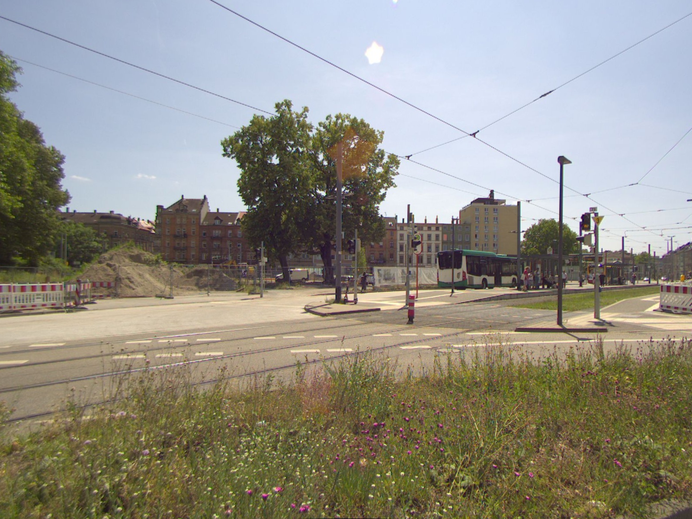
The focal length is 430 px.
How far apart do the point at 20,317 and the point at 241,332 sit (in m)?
8.99

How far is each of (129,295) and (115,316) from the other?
12.2m

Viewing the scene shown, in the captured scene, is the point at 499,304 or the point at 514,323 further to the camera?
the point at 499,304

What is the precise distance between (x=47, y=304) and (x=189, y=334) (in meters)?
13.2

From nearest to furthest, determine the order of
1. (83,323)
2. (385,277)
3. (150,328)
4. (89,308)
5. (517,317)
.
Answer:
(150,328) → (83,323) → (517,317) → (89,308) → (385,277)

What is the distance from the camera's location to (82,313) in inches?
594

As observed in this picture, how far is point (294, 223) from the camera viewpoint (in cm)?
5095

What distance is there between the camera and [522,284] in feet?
99.8

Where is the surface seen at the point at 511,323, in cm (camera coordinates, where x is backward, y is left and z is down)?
(-1233, -483, 178)

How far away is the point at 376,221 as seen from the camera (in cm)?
5090

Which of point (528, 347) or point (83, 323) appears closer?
point (528, 347)

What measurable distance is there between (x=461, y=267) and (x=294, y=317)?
2206cm

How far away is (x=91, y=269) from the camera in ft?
100

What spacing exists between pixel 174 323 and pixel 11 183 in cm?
3193

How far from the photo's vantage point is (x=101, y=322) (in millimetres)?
12127

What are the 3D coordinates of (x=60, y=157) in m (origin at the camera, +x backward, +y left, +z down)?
(-39.04, 25.96, -8.89)

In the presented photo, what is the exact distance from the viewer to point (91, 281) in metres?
25.8

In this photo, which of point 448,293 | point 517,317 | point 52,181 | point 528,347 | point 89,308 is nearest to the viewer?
point 528,347

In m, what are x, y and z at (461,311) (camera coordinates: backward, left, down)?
(-15.79, -4.29, 1.86)

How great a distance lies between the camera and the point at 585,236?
14658 millimetres

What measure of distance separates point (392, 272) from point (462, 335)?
92.9ft

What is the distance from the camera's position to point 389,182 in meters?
54.7

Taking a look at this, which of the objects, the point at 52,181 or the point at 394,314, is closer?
the point at 394,314
